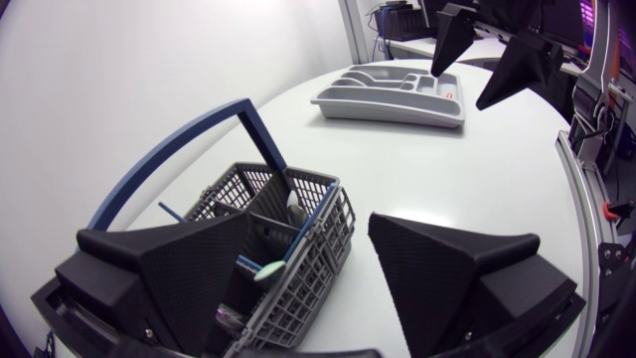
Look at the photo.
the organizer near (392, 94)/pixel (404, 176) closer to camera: Pixel (404, 176).
